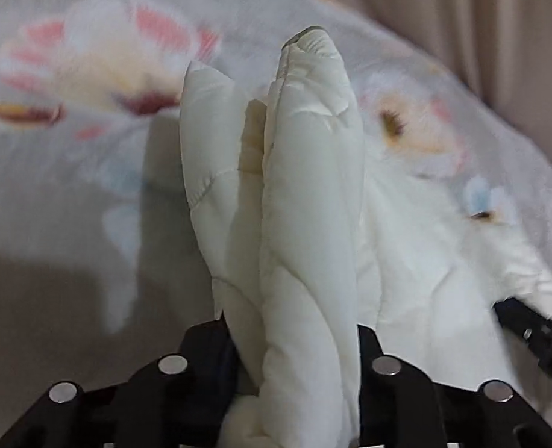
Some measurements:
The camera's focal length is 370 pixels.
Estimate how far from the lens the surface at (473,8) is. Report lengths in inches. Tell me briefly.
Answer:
The surface at (473,8) is at a depth of 16.2in.
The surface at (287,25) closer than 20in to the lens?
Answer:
Yes.
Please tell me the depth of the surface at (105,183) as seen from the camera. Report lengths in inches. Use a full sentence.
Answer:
As far as I can tell, the surface at (105,183) is 7.9in from the camera.
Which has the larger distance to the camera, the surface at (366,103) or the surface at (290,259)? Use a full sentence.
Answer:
Ranking the surface at (366,103) and the surface at (290,259) by depth, the farther comes out as the surface at (366,103).
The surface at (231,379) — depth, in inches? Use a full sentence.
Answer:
The camera's distance to the surface at (231,379) comes out to 3.3in.
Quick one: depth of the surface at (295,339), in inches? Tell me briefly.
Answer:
The camera depth at the surface at (295,339) is 3.0in.
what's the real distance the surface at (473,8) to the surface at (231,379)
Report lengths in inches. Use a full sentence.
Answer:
A string stretched from the surface at (473,8) to the surface at (231,379) would measure 22.0in.
